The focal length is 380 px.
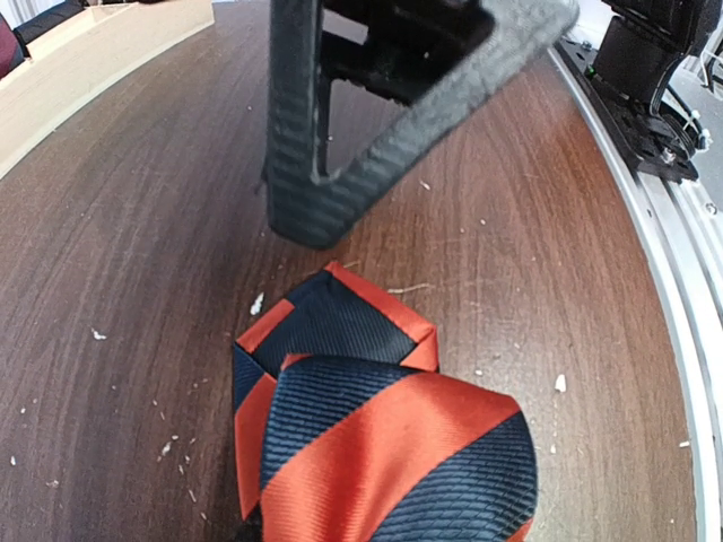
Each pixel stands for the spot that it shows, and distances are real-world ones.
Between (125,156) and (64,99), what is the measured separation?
0.105 meters

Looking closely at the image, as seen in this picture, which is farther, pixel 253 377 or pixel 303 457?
pixel 253 377

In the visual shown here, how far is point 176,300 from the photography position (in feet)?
0.443

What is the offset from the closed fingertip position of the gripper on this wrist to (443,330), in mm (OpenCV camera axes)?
(25, -36, 43)

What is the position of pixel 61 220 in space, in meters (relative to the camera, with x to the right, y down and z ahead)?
(-0.163, -0.033, 0.153)

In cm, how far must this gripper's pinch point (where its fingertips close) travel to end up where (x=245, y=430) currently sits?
4.3

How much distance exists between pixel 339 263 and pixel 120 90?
0.237 metres

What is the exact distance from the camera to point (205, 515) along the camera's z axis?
0.316 ft

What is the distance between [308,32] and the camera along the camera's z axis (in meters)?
0.062

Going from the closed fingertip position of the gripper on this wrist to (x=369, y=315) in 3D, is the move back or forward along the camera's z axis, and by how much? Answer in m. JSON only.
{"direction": "forward", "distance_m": 0.036}

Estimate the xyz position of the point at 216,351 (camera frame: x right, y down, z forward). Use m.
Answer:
(-0.055, 0.025, 0.126)

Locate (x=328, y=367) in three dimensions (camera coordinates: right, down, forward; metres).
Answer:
(-0.009, 0.018, 0.079)

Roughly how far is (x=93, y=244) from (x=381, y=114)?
16.9 cm

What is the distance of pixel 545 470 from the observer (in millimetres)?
110

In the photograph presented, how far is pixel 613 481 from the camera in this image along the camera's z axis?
0.348ft

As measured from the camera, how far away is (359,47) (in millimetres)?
130

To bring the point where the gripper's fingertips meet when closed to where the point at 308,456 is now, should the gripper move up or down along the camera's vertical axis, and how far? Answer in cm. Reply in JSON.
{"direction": "up", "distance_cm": 2.2}

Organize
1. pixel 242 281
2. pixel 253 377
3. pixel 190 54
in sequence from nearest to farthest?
pixel 253 377, pixel 242 281, pixel 190 54

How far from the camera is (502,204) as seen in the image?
0.172 m

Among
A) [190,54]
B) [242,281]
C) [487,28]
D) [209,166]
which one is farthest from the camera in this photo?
[190,54]

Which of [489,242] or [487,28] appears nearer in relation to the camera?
[487,28]

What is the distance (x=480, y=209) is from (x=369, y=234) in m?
0.055

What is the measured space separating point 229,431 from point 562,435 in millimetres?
114

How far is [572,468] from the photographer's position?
0.110m

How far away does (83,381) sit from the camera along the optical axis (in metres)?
0.114

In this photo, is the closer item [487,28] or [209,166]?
[487,28]

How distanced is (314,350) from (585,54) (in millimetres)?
360
